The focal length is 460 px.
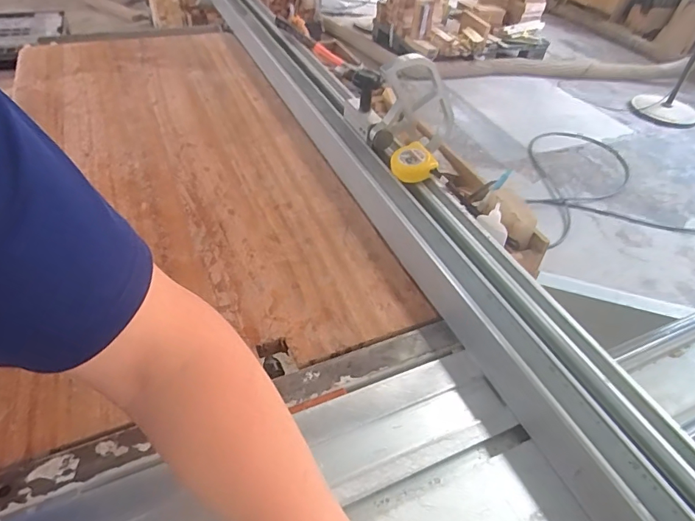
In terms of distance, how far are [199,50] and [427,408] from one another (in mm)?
1130

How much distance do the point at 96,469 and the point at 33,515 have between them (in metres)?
0.053

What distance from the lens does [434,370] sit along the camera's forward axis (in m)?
0.513

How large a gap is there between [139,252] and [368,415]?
0.296m

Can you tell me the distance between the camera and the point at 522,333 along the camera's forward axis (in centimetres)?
47.0

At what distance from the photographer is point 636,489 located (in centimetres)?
36.4

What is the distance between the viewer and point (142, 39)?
4.149 ft

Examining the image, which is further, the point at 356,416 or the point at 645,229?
the point at 645,229

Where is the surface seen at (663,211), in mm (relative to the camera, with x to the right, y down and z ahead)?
(1624, -252, 2294)

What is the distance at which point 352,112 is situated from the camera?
758mm

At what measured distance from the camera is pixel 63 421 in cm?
45.2

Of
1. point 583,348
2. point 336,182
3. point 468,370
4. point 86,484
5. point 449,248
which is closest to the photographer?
point 86,484

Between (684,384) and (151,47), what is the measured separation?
1.397m

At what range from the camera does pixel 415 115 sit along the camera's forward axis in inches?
28.13

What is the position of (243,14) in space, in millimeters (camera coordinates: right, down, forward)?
(-274, -651, 1211)

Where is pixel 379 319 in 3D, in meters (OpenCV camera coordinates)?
(0.040, 0.073, 0.562)

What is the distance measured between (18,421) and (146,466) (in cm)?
14.5

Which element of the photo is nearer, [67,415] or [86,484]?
[86,484]

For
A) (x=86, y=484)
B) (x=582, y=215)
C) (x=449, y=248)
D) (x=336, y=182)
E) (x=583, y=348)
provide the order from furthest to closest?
(x=582, y=215), (x=336, y=182), (x=449, y=248), (x=583, y=348), (x=86, y=484)

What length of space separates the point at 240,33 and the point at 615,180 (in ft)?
6.855

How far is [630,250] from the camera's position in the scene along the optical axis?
6.786 feet

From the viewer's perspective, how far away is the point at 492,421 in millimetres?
471
